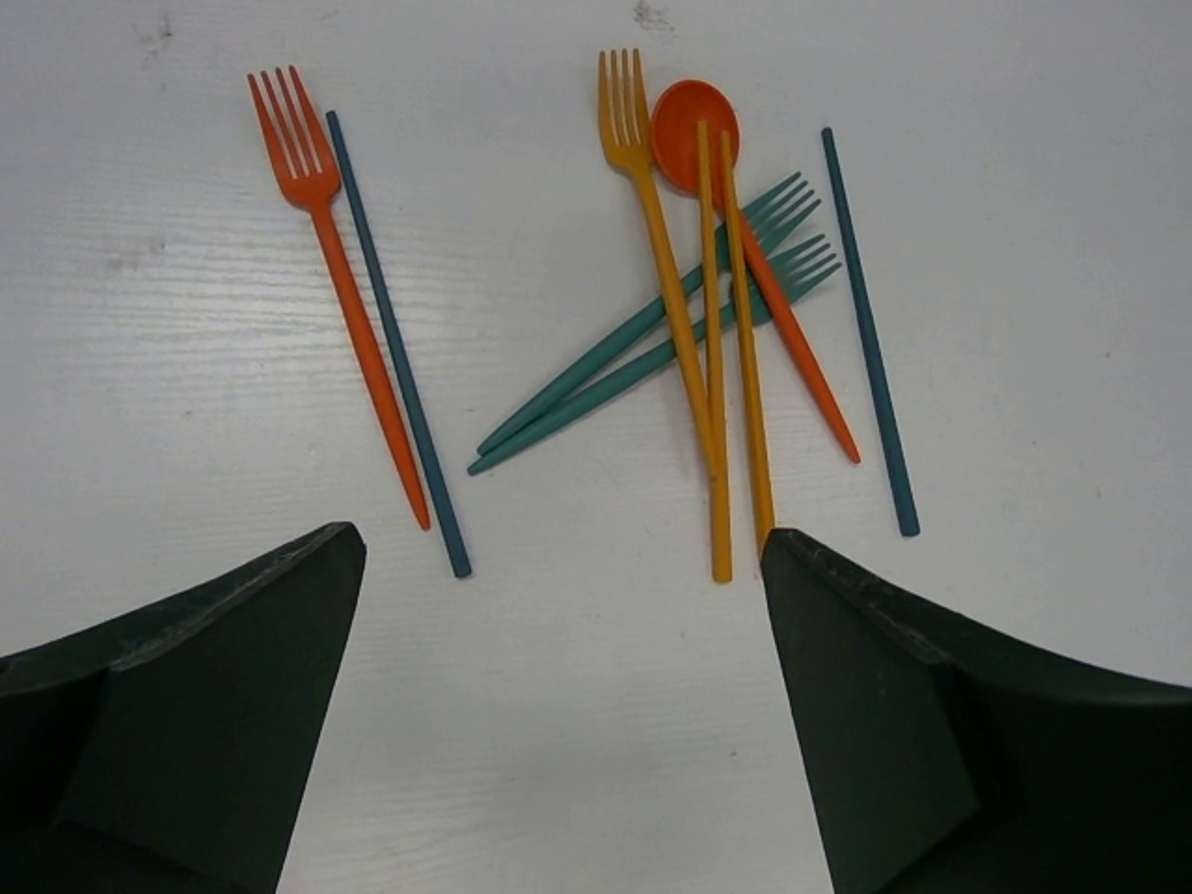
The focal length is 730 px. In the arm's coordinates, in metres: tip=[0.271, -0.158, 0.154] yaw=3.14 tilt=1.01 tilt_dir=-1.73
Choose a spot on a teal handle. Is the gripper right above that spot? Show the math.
Teal handle: pixel (660, 358)
Going straight down, the gripper lands at: (487, 538)
Offset right in the image ≈ 0.068 m
Offset up in the image ≈ 0.073 m
Image right, in the arm's axes = (cos(yaw), sin(yaw)) = (cos(3.14), sin(3.14)) = (-1.000, 0.002)
Image up, in the arm's axes = (-sin(yaw), cos(yaw)) = (-0.002, -1.000)
Move = offset right · image right + offset up · image up = 0.068 · (-1.000, 0.002) + 0.073 · (-0.002, -1.000) = (-0.068, -0.073) m
Target = tip + move = (0.271, -0.158) + (-0.068, -0.073) = (0.203, -0.231) m
Distance to move = √((-0.068)² + (-0.073)²) = 0.100 m
Lined up (within 0.02 m)? 0.100 ≥ 0.02, so no
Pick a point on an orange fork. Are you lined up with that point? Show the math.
Orange fork: pixel (304, 168)
Going straight down, the gripper lands at: (487, 538)
Offset right in the image ≈ -0.072 m
Offset up in the image ≈ 0.139 m
Image right, in the arm's axes = (cos(yaw), sin(yaw)) = (cos(3.14), sin(3.14)) = (-1.000, 0.002)
Image up, in the arm's axes = (-sin(yaw), cos(yaw)) = (-0.002, -1.000)
Move = offset right · image right + offset up · image up = -0.072 · (-1.000, 0.002) + 0.139 · (-0.002, -1.000) = (0.072, -0.139) m
Target = tip + move = (0.271, -0.158) + (0.072, -0.139) = (0.343, -0.297) m
Distance to move = √(0.072² + (-0.139)²) = 0.157 m
Lined up (within 0.02 m)? 0.157 ≥ 0.02, so no
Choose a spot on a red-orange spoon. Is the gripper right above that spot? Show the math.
Red-orange spoon: pixel (690, 103)
Going straight down, the gripper lands at: (487, 538)
Offset right in the image ≈ 0.078 m
Offset up in the image ≈ 0.178 m
Image right, in the arm's axes = (cos(yaw), sin(yaw)) = (cos(3.14), sin(3.14)) = (-1.000, 0.002)
Image up, in the arm's axes = (-sin(yaw), cos(yaw)) = (-0.002, -1.000)
Move = offset right · image right + offset up · image up = 0.078 · (-1.000, 0.002) + 0.178 · (-0.002, -1.000) = (-0.078, -0.178) m
Target = tip + move = (0.271, -0.158) + (-0.078, -0.178) = (0.193, -0.336) m
Distance to move = √((-0.078)² + (-0.178)²) = 0.194 m
Lined up (within 0.02 m)? 0.194 ≥ 0.02, so no
